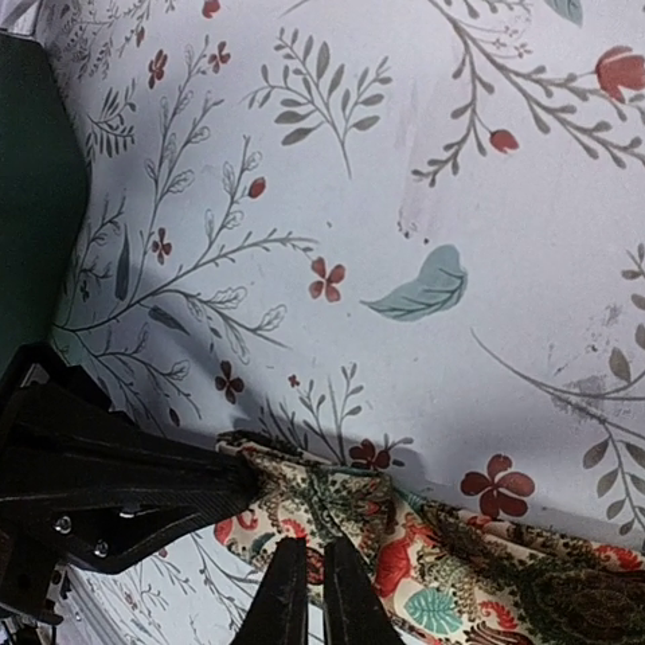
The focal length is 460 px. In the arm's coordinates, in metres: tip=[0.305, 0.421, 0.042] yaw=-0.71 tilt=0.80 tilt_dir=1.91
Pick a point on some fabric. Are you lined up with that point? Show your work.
Fabric: at (462, 577)
Spot straight below the gripper: (357, 526)
Error right in the picture ~ 0.028 m
Error up in the picture ~ -0.008 m
Picture right, in the arm's axes = (cos(yaw), sin(yaw)) = (cos(-0.71), sin(-0.71)) = (0.758, -0.652)
Picture up, in the arm's axes = (-sin(yaw), cos(yaw)) = (0.652, 0.758)
Move = error right * picture right + error up * picture up = 0.028 * (0.758, -0.652) + (-0.008) * (0.652, 0.758) = (0.016, -0.024) m
Target = tip + move = (0.305, 0.421) + (0.016, -0.024) = (0.321, 0.397) m
Distance to move = sqrt(0.016**2 + (-0.024)**2) = 0.029 m
Lined up (within 0.02 m)? 0.029 >= 0.02, so no
